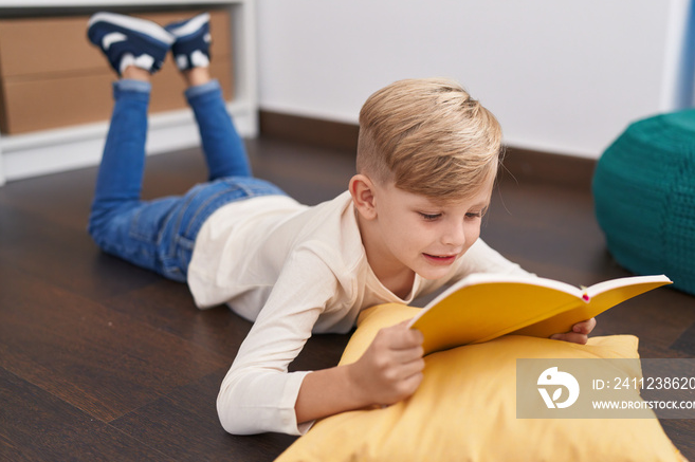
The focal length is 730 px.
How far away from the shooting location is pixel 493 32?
6.98 ft

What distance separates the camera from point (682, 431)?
90 centimetres

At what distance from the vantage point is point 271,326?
0.87 metres

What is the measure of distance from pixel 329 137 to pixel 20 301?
4.81ft

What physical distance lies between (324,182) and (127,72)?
0.72 meters

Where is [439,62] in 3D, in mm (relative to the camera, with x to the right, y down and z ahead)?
(285, -521, 2255)

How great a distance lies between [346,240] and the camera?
96 cm

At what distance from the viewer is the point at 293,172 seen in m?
2.19

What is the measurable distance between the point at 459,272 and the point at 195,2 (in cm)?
171

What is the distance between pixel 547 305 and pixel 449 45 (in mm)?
1602

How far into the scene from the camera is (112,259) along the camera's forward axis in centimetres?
150

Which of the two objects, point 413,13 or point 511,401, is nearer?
point 511,401

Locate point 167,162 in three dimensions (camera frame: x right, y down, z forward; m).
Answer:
(-0.58, -0.22, 2.34)

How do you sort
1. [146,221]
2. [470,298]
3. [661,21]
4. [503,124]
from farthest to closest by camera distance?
[503,124] > [661,21] > [146,221] > [470,298]

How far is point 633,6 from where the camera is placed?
1.87 metres

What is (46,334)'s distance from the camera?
1163mm

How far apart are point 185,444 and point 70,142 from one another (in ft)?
5.26

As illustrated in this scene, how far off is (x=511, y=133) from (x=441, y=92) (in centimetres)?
142

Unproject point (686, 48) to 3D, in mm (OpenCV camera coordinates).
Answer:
(903, -488, 1941)

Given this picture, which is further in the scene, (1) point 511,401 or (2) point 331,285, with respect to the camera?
(2) point 331,285

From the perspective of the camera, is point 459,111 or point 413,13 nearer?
point 459,111

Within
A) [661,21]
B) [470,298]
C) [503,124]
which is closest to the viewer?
[470,298]

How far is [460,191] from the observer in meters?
0.82
